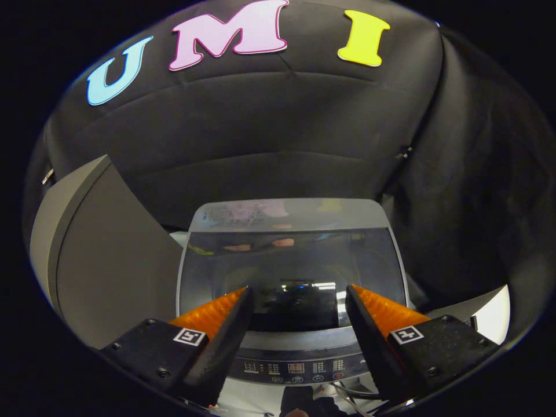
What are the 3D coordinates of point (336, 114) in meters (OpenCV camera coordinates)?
(0.181, -0.354, 0.528)

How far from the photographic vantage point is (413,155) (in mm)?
589

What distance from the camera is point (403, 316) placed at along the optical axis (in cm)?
7.8

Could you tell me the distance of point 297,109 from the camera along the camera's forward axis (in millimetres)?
515

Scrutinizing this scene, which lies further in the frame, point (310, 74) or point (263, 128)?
point (263, 128)

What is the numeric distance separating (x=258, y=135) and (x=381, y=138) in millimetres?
446

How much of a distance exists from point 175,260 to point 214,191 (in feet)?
1.519

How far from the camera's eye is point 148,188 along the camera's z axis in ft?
2.280

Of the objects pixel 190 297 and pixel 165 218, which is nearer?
pixel 190 297

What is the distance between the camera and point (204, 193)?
2.474ft

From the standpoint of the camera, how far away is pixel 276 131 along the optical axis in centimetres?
57.2

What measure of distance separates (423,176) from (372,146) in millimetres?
249

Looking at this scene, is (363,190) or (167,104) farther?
(363,190)

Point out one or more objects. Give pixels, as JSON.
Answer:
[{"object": "washing machine", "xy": [291, 347]}]

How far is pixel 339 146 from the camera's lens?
0.616 meters

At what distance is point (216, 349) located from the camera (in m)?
0.063

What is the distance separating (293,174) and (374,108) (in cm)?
41.4

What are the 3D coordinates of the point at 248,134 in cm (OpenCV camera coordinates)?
(-10.3, -27.9, 57.5)
